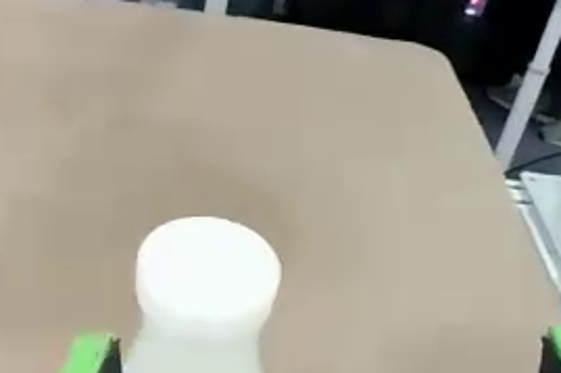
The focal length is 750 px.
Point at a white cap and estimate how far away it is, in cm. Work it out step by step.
Pixel: (205, 271)
Edge pixels: (136, 277), (280, 277)
Span in pixels = 280 - 136 = 144 px
Real span: about 5.1 cm
Depth = focal length * real span / span in pixels = 750 * 5.1 / 144 = 26.6 cm
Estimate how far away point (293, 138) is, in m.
0.660
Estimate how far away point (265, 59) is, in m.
0.774
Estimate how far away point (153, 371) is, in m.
0.266
